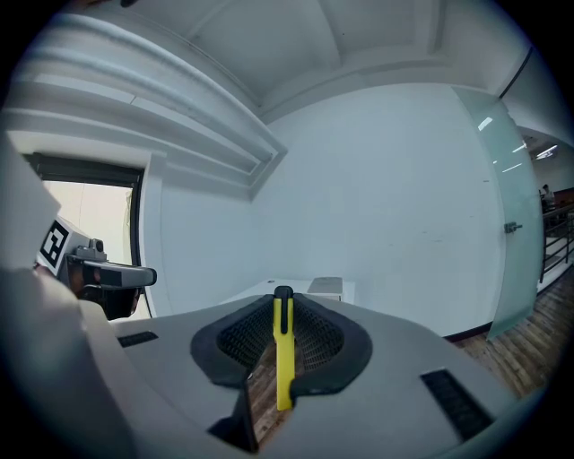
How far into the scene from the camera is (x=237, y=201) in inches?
51.53

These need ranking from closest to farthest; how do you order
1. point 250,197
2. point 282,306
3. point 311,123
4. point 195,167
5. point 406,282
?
point 282,306 → point 406,282 → point 195,167 → point 311,123 → point 250,197

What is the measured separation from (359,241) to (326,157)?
2.501 feet

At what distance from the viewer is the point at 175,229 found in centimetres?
79.3

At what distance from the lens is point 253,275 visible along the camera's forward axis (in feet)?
4.445

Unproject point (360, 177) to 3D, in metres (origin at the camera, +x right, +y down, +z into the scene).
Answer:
(0.581, -0.401, 0.953)

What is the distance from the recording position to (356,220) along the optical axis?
0.981 meters

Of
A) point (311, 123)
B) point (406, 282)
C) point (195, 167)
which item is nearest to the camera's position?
point (406, 282)

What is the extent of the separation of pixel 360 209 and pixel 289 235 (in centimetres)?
65.7

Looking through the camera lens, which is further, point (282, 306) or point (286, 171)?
point (286, 171)

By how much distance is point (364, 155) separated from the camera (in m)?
0.930

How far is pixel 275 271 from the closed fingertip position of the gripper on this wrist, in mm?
1285

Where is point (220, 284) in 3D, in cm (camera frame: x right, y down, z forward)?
(-56.4, 47.9, 102.7)

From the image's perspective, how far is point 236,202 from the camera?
1.296 meters

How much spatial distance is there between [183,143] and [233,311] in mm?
1343

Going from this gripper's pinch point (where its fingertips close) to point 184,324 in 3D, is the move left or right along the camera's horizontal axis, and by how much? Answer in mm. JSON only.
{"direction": "left", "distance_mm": 42}

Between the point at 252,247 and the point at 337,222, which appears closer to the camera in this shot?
the point at 337,222

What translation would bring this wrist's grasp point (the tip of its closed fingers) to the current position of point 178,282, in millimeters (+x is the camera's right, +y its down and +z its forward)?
(-744, 329, 650)

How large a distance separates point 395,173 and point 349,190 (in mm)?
386

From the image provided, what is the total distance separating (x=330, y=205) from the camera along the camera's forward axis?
107.6cm

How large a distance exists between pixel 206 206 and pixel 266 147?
850mm

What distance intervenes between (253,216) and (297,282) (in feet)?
2.721

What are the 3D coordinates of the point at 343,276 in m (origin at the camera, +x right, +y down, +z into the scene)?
(0.462, 0.396, 1.021)

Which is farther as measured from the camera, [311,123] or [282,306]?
[311,123]

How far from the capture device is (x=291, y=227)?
49.07 inches

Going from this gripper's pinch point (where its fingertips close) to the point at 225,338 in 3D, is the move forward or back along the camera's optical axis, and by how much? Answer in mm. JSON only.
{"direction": "back", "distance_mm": 57}

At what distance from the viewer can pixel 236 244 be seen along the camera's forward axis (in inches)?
48.74
